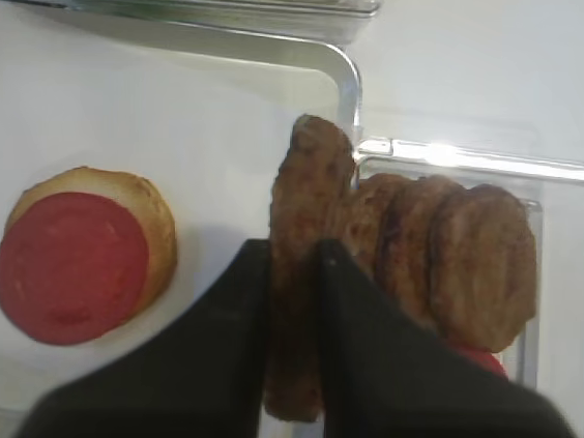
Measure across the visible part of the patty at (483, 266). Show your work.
Physical size ≈ 8.5 cm
Endpoints: (483, 185), (483, 349)
Size in the image = 349 − 185 = 164 px
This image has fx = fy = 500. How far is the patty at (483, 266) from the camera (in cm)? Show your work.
Distance from the camera = focal length × physical size ÷ size in the image = 500 × 8.5 ÷ 164 = 25.9 cm
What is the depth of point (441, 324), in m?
0.256
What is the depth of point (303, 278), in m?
0.116
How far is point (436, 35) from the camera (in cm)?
33.1
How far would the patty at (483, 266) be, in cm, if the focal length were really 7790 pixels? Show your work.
Distance from the camera = focal length × physical size ÷ size in the image = 7790 × 8.5 ÷ 164 = 403.8 cm
